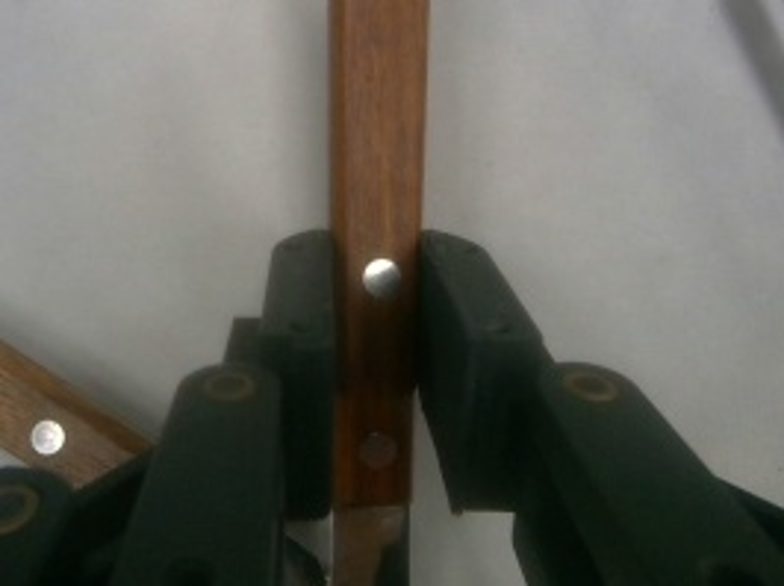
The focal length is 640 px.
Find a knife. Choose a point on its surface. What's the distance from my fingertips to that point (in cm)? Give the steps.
Where the fingertips would meet: at (368, 276), depth ≈ 11.2 cm
Knife: at (378, 148), depth ≈ 8.4 cm
Ahead = object depth - fingertip depth = 8.4 - 11.2 = -2.8 cm
Right of the fingertips ≈ -0.1 cm
Down from the fingertips ≈ -1.8 cm
Total distance = √(ahead² + right² + down²) = √((-2.8)² + (-0.1)² + (-1.8)²) = 3.3 cm
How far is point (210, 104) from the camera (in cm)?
12.6
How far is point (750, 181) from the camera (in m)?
0.122
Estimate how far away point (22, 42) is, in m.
0.128
